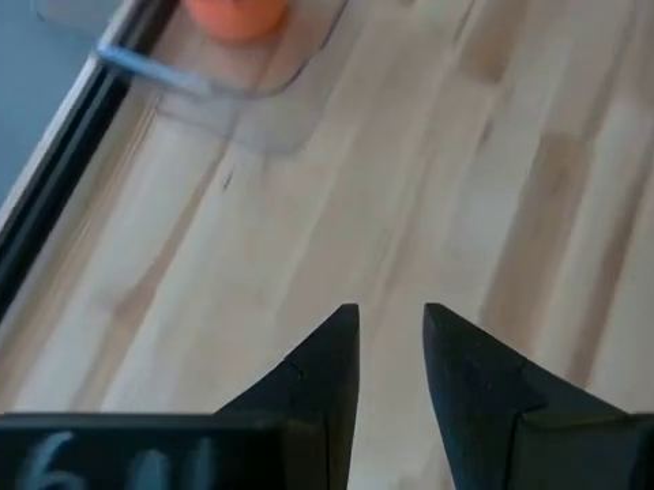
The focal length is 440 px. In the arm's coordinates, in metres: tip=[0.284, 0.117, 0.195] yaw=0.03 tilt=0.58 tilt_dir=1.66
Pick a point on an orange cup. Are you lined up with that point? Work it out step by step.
Orange cup: pixel (239, 21)
Where the gripper would land: (384, 341)
Gap right in the picture: about -0.108 m
Gap up in the picture: about 0.240 m
Picture right, in the arm's axes = (cos(yaw), sin(yaw)) = (cos(0.03), sin(0.03)) = (1.000, 0.030)
Picture up, in the arm's axes = (-sin(yaw), cos(yaw)) = (-0.030, 1.000)
Move = gap right * picture right + gap up * picture up = -0.108 * (1.000, 0.030) + 0.240 * (-0.030, 1.000) = (-0.115, 0.237) m
New position = tip + move = (0.284, 0.117) + (-0.115, 0.237) = (0.169, 0.354) m
Length of the move = sqrt((-0.115)^2 + 0.237^2) = 0.263 m
Lined up (within 0.02 m)? 0.263 >= 0.02, so no
